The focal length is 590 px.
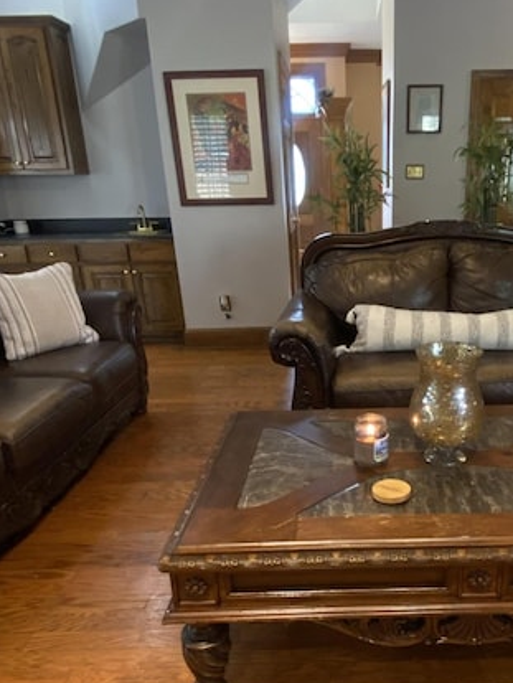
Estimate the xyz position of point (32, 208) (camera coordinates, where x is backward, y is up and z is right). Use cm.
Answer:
(-527, 101, -171)

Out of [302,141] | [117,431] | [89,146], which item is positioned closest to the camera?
[117,431]

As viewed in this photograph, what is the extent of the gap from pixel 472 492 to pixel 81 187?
4.53m

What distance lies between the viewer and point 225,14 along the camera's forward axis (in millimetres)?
4037

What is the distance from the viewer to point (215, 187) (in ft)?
14.1

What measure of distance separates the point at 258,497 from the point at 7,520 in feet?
3.62

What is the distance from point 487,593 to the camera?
119cm

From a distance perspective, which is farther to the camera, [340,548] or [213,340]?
[213,340]

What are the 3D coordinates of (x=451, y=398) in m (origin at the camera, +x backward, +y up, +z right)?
(-1.49, -0.15, 0.51)

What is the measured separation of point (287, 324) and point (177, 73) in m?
2.45

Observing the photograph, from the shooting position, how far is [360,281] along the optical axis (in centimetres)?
286

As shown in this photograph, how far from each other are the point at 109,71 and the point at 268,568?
14.7 ft

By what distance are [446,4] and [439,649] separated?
4.82m

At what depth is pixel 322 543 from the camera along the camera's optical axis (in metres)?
1.22

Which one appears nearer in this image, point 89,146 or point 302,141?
point 89,146

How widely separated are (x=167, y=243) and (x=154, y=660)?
3328 millimetres

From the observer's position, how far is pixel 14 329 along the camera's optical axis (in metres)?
2.89

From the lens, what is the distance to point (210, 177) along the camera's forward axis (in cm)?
429

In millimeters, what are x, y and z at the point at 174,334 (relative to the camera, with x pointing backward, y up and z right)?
(-4709, 21, -576)

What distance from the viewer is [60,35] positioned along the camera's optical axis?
470 cm

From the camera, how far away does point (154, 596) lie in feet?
6.11

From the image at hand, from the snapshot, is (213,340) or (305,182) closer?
(213,340)

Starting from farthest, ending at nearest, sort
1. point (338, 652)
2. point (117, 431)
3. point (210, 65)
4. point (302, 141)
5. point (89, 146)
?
point (302, 141), point (89, 146), point (210, 65), point (117, 431), point (338, 652)
